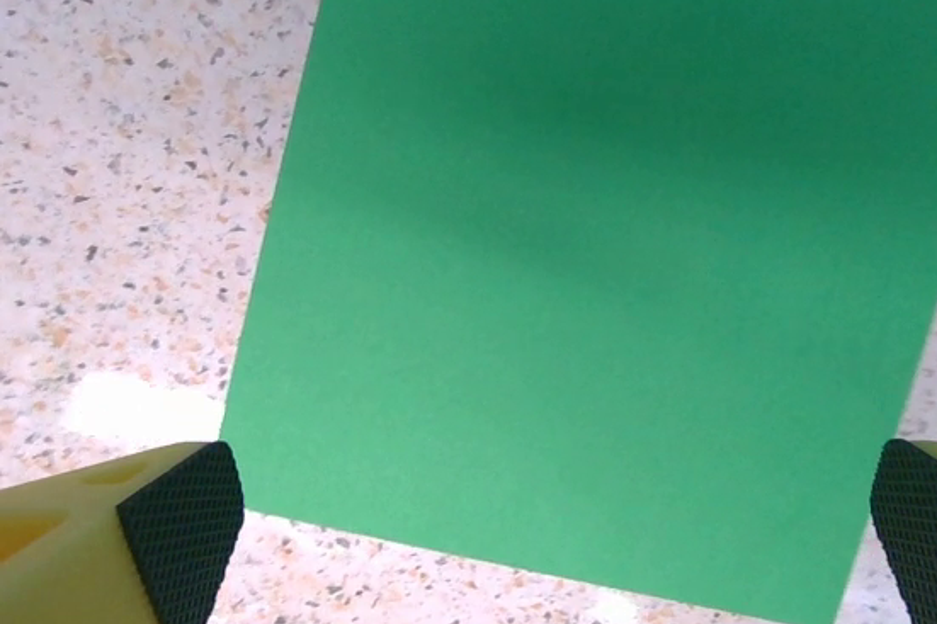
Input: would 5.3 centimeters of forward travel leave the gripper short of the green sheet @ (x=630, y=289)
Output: yes
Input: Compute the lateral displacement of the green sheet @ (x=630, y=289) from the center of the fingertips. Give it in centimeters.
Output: 2.1 centimeters to the right
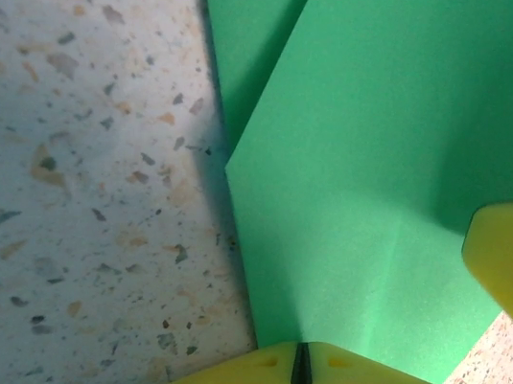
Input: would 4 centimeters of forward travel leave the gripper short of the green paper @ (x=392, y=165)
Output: no
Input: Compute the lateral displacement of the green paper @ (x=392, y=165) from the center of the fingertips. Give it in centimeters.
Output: 2.2 centimeters to the right
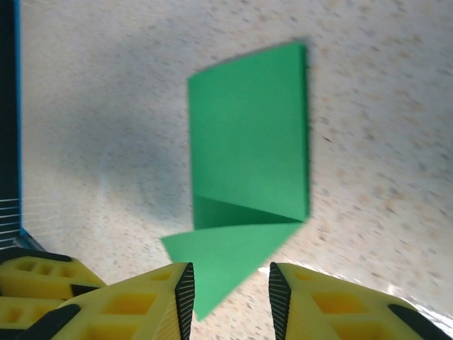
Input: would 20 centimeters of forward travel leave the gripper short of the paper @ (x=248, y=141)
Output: no
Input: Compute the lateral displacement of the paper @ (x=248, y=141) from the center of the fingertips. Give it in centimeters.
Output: 1.2 centimeters to the right
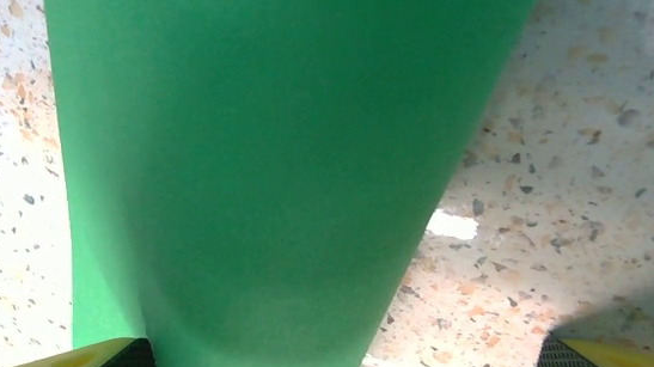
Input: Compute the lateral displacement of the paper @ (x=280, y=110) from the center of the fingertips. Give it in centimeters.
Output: 1.1 centimeters to the left
